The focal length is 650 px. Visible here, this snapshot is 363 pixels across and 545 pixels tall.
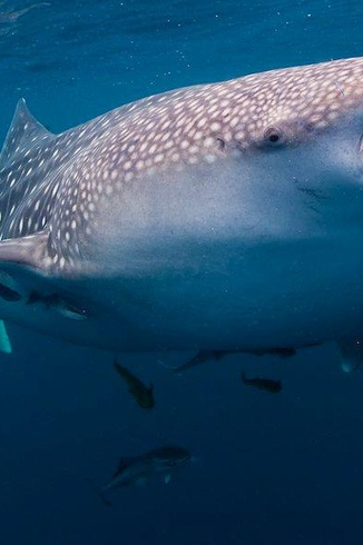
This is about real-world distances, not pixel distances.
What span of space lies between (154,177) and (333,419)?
7730 millimetres

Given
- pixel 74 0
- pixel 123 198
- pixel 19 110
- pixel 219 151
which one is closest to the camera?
pixel 219 151

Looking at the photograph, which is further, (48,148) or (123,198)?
(48,148)

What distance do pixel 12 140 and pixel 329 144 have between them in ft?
17.9

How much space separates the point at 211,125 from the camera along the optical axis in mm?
2815

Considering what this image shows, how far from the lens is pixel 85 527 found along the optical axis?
28.5 ft

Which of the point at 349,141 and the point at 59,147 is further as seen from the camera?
the point at 59,147

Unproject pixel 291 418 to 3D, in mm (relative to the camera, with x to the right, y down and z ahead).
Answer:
(1644, 2190, 9906)

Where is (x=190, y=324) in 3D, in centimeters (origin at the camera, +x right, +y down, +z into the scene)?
(5, 28, 353)

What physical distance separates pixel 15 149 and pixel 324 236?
16.9 ft

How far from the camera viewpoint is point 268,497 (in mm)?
8620

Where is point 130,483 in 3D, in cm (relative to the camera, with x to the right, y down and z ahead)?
(-45, 188, 591)

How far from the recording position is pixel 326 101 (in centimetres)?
228

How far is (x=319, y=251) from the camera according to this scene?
264 centimetres

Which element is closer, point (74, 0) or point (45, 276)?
point (45, 276)

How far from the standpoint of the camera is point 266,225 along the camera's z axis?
2.61 metres

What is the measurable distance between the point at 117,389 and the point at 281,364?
2866 mm

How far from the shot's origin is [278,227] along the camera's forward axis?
2583mm

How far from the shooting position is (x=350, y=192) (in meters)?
2.27

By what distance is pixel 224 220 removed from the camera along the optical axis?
8.90ft

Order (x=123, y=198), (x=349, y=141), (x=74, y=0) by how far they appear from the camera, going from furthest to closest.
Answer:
(x=74, y=0)
(x=123, y=198)
(x=349, y=141)

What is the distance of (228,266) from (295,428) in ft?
24.2

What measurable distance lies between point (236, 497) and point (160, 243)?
645 centimetres
